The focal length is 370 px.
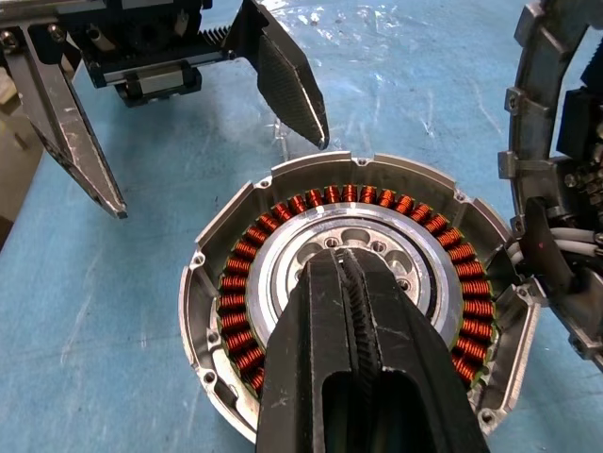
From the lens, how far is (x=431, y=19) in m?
0.258

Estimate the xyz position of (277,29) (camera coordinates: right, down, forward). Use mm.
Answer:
(-8, -81, 149)

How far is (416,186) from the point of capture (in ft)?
0.408

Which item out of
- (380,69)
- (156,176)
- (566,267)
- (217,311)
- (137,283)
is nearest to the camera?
(566,267)

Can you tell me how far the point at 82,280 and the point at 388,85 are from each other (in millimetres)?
185

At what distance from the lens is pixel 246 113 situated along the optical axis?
0.205 meters

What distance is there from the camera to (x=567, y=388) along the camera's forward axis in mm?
114

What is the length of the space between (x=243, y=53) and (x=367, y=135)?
2.83 inches

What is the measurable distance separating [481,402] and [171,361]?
0.095 metres

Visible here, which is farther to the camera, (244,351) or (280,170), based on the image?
(280,170)

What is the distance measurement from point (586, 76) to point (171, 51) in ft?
0.487

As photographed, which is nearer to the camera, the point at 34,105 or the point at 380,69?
the point at 34,105

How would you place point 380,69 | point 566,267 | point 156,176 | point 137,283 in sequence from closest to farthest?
point 566,267, point 137,283, point 156,176, point 380,69

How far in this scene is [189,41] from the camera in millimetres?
163

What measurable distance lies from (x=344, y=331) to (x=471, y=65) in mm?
216

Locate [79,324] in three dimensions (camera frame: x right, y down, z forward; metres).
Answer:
(-0.080, 0.035, 0.136)

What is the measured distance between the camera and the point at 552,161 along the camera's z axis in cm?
8.8

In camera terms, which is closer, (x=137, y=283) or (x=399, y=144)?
(x=137, y=283)

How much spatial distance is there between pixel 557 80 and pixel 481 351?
6.8 cm

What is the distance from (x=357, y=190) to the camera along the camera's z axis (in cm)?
13.0

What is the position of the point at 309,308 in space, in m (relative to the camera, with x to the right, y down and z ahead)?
(0.002, 0.014, 0.068)

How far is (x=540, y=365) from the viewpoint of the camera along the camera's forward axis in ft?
0.387

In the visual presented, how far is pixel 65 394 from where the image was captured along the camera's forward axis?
0.400 feet
